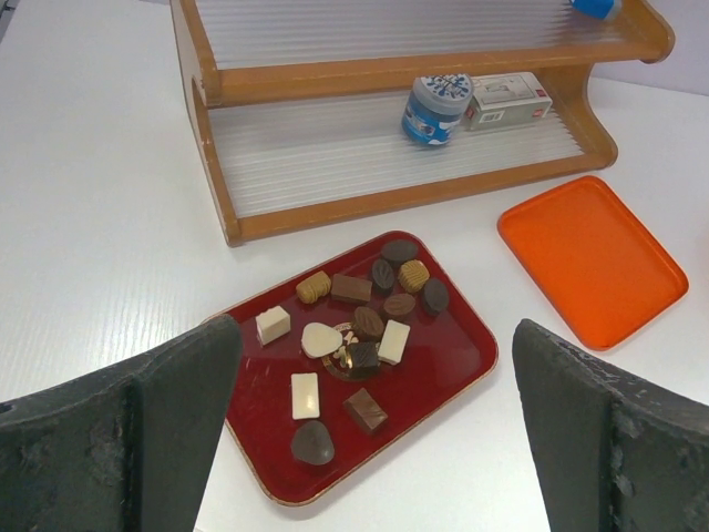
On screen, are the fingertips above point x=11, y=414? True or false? True
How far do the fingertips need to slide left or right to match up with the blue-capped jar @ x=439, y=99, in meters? 0.05 meters to the right
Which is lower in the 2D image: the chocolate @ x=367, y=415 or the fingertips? The chocolate @ x=367, y=415
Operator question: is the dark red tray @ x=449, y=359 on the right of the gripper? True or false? True
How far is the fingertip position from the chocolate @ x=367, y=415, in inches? 10 inches
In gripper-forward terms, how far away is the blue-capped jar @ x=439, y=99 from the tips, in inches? 15 inches
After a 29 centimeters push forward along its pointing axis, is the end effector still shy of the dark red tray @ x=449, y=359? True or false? False
